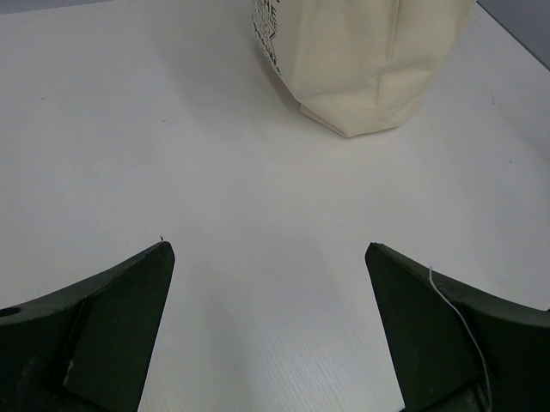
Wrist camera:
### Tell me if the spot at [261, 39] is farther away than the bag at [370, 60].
yes

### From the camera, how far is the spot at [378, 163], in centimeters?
around 46.7 centimeters

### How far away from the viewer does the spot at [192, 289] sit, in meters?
around 0.355 meters

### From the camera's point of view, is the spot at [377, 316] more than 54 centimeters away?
no

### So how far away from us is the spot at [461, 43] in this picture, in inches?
around 24.8 inches

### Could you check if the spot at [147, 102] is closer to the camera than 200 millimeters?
no

